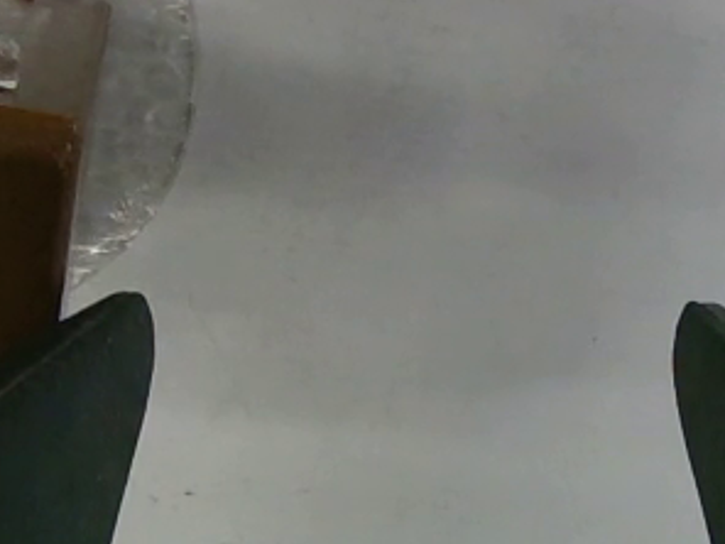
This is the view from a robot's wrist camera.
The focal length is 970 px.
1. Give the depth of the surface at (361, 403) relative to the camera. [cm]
Relative to the camera, the surface at (361, 403) sits at a depth of 24.8 cm.
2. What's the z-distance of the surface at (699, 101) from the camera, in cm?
In this image, the depth of the surface at (699, 101) is roughly 22.4 cm.
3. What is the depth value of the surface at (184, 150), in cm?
The camera sees the surface at (184, 150) at a depth of 20.8 cm.
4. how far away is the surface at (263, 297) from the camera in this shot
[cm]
By my estimate, the surface at (263, 297) is 22.9 cm from the camera.
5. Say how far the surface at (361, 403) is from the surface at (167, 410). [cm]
The actual distance between the surface at (361, 403) and the surface at (167, 410) is close to 4.7 cm.
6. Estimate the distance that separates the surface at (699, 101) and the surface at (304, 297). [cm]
A straight line from the surface at (699, 101) to the surface at (304, 297) would be 10.5 cm long.
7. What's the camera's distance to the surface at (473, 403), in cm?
From where the picture was taken, the surface at (473, 403) is about 25.5 cm away.
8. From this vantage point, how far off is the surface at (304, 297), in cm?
The scene depth at the surface at (304, 297) is 23.1 cm.
